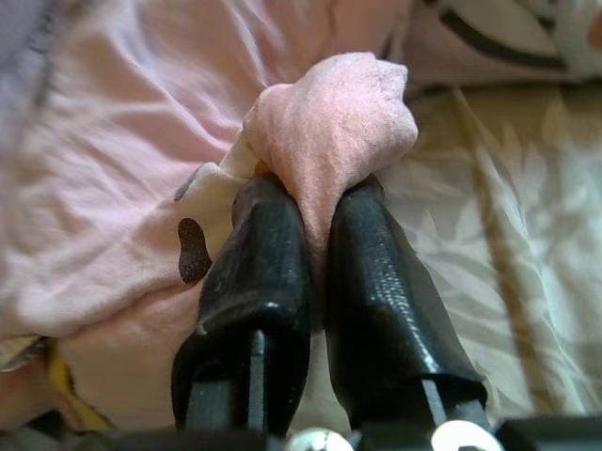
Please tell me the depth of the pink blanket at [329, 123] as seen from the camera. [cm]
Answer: ~7.4 centimeters.
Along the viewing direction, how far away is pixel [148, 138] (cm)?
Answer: ~19.0 centimeters.
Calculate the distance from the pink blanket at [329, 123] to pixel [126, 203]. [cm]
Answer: ~13.6 centimeters.
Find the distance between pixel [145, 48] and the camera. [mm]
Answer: ~202 millimeters.
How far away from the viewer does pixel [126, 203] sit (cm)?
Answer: ~17.8 centimeters.
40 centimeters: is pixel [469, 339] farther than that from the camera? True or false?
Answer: False.
